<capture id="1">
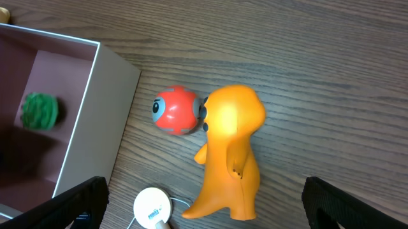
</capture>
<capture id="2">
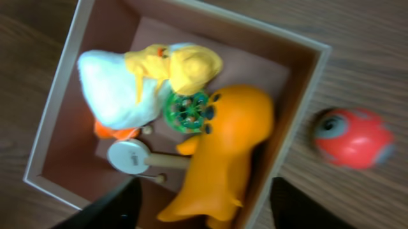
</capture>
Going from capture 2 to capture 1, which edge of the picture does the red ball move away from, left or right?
right
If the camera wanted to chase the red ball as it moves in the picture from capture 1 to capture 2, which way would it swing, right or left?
right
